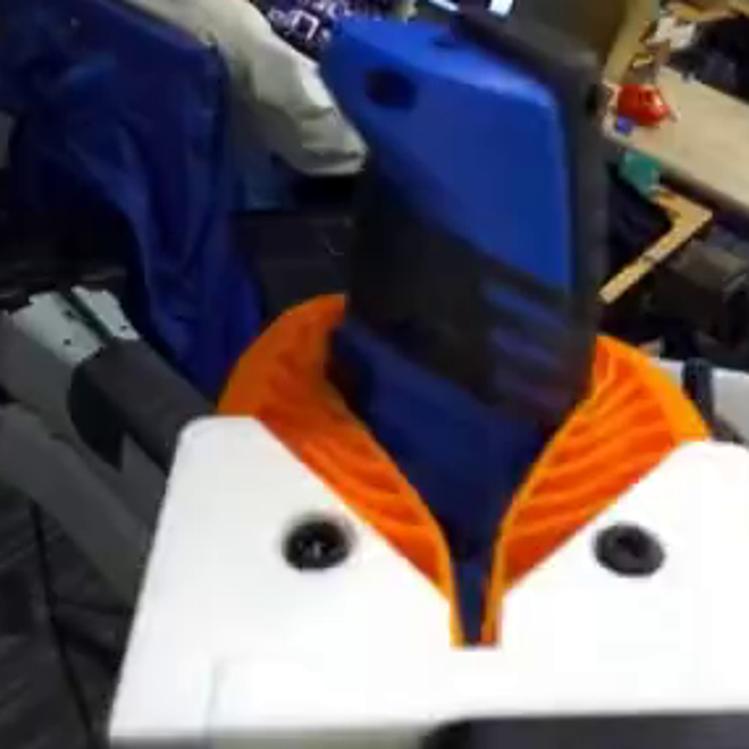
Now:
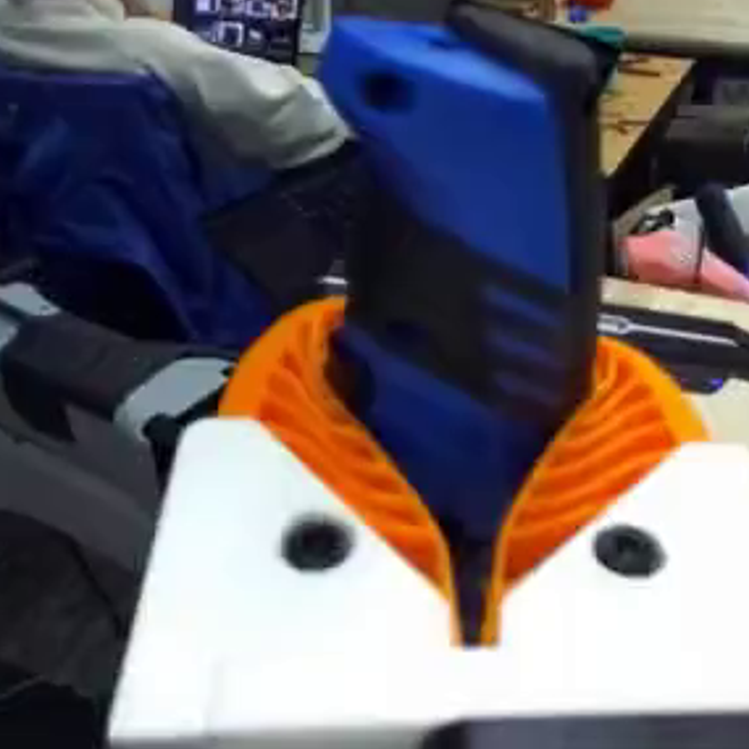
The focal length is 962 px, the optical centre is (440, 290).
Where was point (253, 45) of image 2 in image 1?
[319, 43]
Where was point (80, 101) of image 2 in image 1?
[150, 46]
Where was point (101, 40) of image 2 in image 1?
out of view
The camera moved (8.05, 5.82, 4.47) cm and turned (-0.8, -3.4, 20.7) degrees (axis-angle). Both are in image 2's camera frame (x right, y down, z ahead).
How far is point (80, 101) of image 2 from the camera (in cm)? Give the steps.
Same point in image 1: (150, 46)
Lens distortion: small
With the camera's turn undone = (150, 46) rotated by (0.8, 3.4, -20.7) degrees = (141, 143)
Parallax in x = 141 - 80 = 61 px
Pixels from centre = 141 - 440 = -299 px
Depth = (focal length * move right - pixels from centre * move ahead) / parallax = (962 * 8.05 - (-299) * 4.47) / 61 = (7744.1 - (-1336.53)) / 61 = 9080.63 / 61 = 148.9 cm
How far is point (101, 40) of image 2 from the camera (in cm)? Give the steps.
Same point in image 1: out of view, so can't triangulate
Depth: about 148.7 cm
